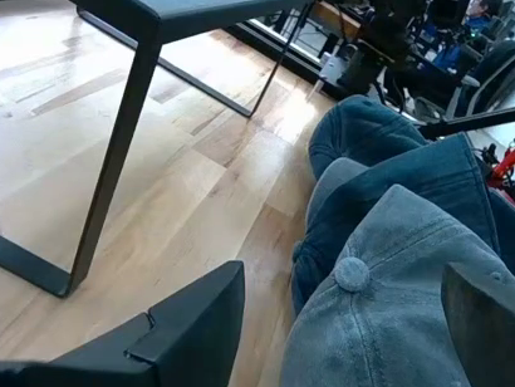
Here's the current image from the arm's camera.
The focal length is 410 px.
From the fingertips, the distance to the top button near (352, 275) comes to 2.5 inches.
To reach the blue cloth near (363, 135), the hand has to go right.
Projected onto the approach axis, the distance from the fingertips to the blue cloth near (363, 135) comes to 13.1 inches.
